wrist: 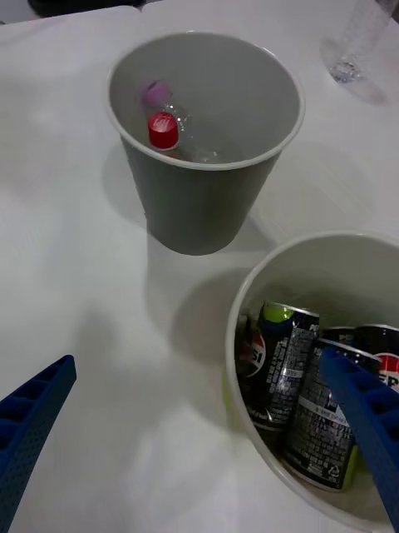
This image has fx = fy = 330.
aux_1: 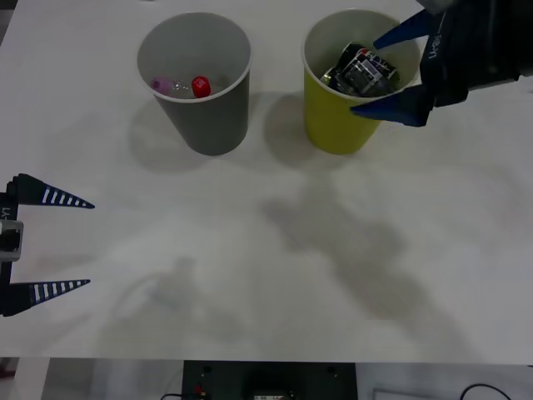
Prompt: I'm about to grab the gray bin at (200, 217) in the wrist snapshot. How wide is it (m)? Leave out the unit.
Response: 0.191

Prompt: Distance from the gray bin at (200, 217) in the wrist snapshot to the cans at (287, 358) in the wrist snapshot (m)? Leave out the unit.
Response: 0.190

